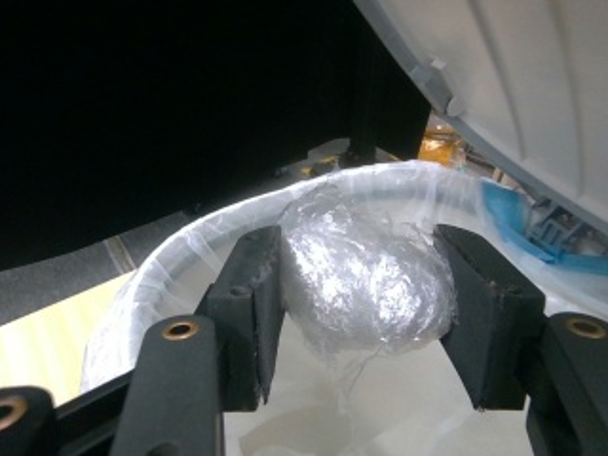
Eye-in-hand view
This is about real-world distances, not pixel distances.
**how far is it the point at 382,251 to the point at 458,268**
Roughly 0.6 inches.

**How far does the point at 483,308 lie from the point of view of this shot?**
Close to 2.9 inches.

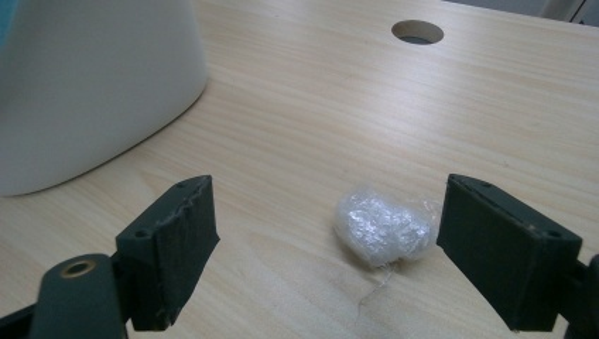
**how far is it the point at 572,192 to the point at 499,298**
Roughly 6.2 inches.

**How far does the point at 438,74 lie from the point of view of this shot?**
Close to 10.0 inches.

